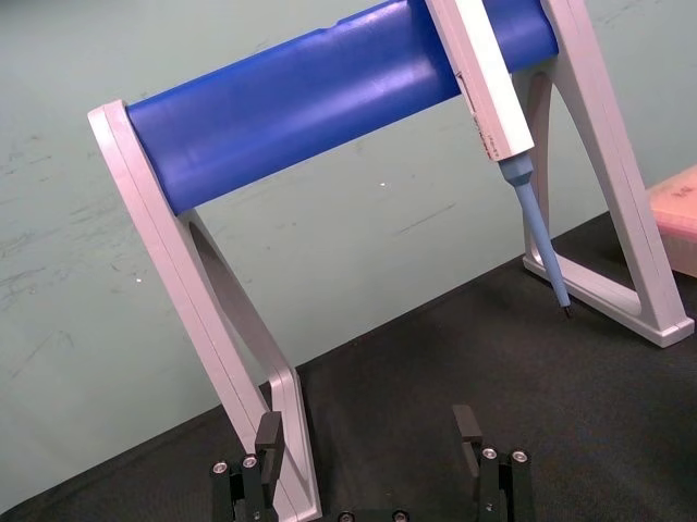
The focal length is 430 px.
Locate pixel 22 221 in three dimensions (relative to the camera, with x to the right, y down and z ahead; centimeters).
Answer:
(-45.0, -5.5, 58.3)

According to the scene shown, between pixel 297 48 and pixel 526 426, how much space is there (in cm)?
26.8

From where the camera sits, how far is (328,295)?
70.5cm

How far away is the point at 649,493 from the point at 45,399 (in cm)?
79.0

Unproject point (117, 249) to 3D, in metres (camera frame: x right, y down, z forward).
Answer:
(-0.338, -0.017, 0.617)

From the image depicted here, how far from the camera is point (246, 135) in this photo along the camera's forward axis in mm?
258

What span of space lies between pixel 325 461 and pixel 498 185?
21.50 inches

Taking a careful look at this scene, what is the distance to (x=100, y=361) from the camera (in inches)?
26.32

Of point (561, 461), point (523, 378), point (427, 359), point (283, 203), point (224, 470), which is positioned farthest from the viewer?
point (283, 203)

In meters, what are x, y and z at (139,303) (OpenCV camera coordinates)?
(-0.319, 0.064, 0.646)

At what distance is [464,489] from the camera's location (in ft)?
0.805

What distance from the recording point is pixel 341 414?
1.128ft

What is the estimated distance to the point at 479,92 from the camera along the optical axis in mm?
233

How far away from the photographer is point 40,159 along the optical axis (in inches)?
22.40

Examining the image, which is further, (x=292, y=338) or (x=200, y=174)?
(x=292, y=338)

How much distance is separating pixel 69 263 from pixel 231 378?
490mm

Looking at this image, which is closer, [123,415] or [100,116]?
[100,116]

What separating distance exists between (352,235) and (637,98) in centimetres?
54.8

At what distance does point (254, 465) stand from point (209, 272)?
0.648 feet

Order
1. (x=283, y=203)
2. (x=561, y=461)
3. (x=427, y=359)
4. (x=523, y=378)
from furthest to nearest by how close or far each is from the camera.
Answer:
(x=283, y=203) → (x=427, y=359) → (x=523, y=378) → (x=561, y=461)

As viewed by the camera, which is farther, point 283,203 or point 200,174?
point 283,203

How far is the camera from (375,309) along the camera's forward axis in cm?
72.7

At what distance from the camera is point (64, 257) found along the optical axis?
1.994ft
